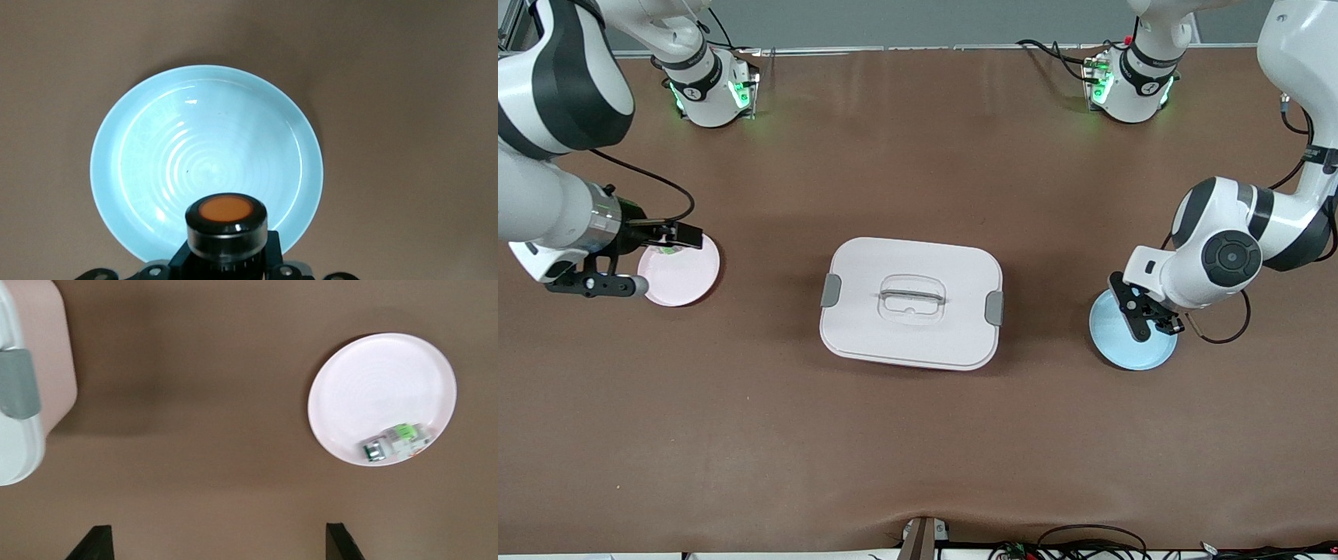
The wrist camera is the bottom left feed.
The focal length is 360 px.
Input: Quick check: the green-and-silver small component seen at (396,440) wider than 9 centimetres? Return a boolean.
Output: false
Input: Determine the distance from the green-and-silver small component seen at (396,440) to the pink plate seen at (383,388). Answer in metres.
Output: 0.068 metres
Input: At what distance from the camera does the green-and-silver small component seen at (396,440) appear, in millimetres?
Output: 464 millimetres
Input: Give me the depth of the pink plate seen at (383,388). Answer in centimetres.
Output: 46.8 centimetres
